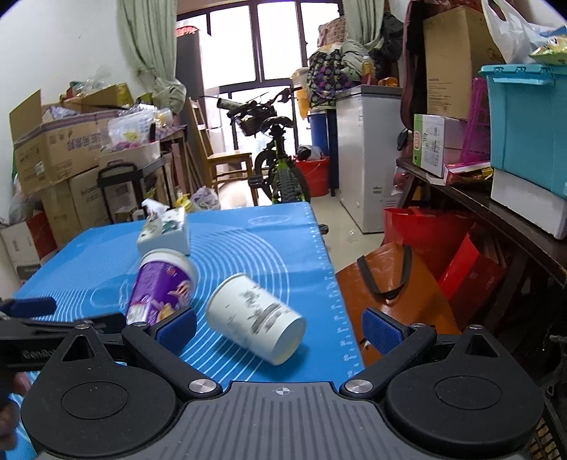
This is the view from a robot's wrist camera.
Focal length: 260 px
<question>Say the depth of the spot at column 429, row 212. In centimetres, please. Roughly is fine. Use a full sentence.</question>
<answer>Measured from the camera, the spot at column 429, row 212 is 90 centimetres away.</answer>
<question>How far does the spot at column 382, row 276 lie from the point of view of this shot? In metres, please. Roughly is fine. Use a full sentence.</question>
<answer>The distance from the camera to the spot at column 382, row 276 is 0.62 metres.</answer>
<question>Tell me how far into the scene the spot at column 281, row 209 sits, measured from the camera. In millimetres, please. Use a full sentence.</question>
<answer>The spot at column 281, row 209 appears at a camera distance of 591 millimetres.</answer>
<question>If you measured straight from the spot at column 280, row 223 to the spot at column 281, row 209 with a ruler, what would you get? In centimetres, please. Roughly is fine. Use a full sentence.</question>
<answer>As the crow flies, the spot at column 280, row 223 to the spot at column 281, row 209 is 8 centimetres.</answer>
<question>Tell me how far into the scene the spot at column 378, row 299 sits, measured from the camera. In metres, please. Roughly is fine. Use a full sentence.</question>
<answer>The z-distance from the camera to the spot at column 378, row 299 is 0.57 metres.</answer>
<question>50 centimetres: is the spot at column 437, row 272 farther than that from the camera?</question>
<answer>yes</answer>
